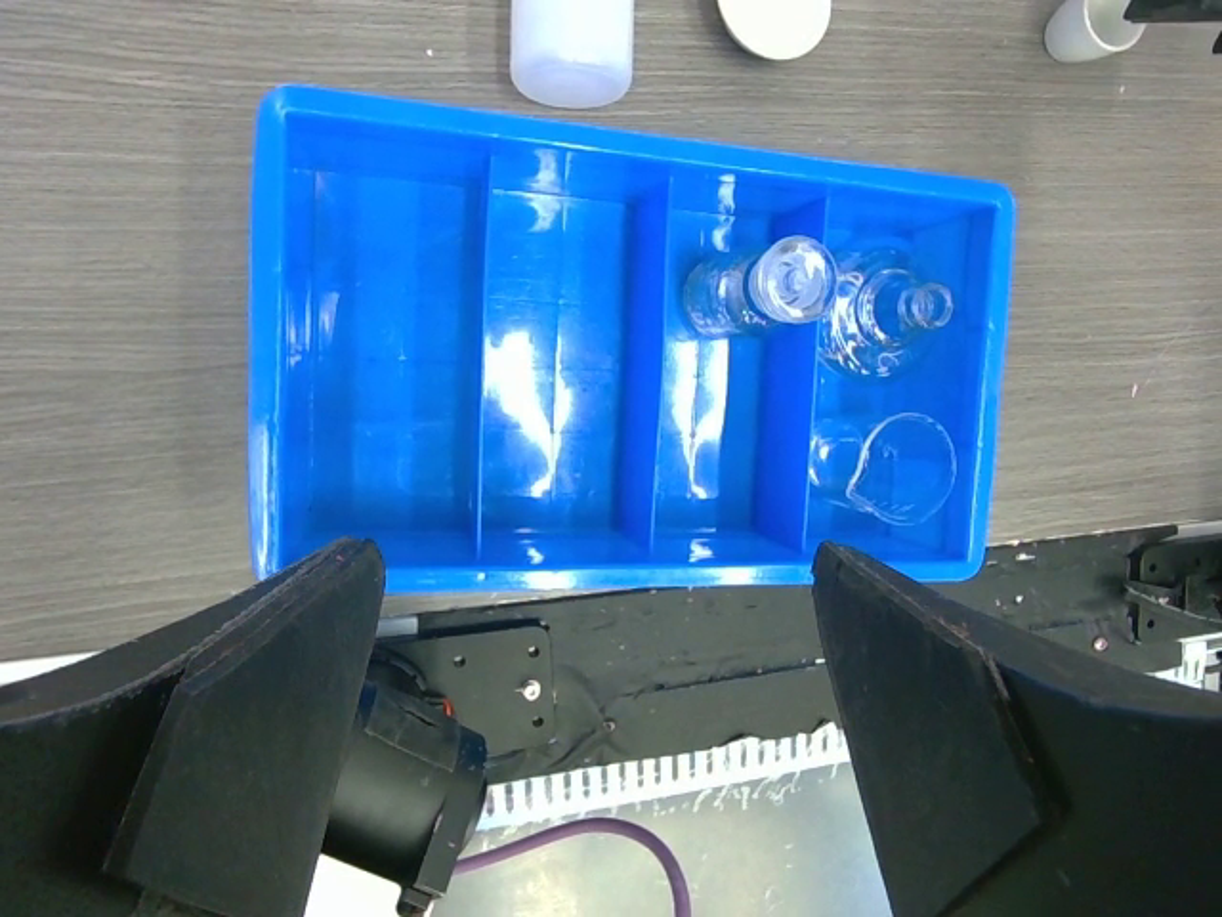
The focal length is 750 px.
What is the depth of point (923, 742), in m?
0.099
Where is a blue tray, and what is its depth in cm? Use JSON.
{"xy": [447, 306], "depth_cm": 38.4}
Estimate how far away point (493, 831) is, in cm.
42.5
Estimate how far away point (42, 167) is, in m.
0.336
